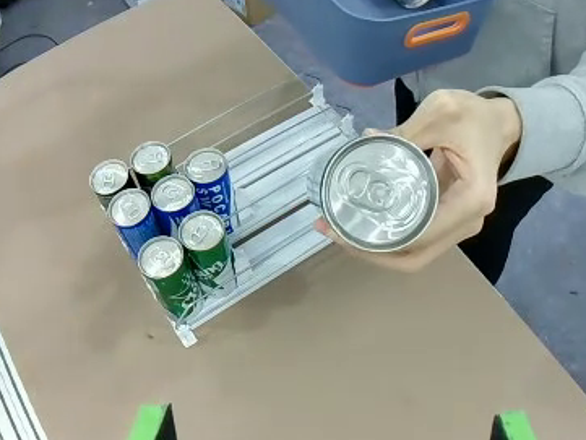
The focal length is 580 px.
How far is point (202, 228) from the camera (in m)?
0.640
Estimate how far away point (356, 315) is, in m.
0.743
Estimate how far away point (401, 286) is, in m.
0.762
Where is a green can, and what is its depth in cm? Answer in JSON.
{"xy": [166, 268], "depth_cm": 61.8}
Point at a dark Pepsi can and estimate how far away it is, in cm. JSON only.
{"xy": [205, 164], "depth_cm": 68.1}
